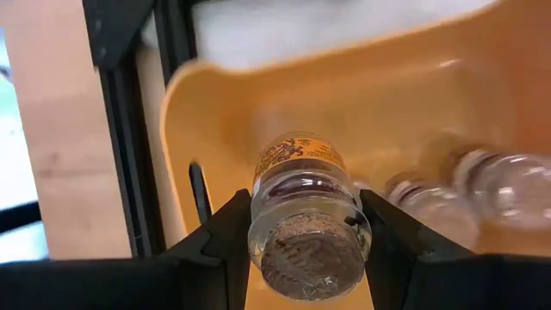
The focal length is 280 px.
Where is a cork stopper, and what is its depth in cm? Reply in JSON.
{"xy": [313, 258], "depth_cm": 7.2}
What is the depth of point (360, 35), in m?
0.19
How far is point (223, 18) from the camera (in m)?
0.21
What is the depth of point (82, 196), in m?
0.25
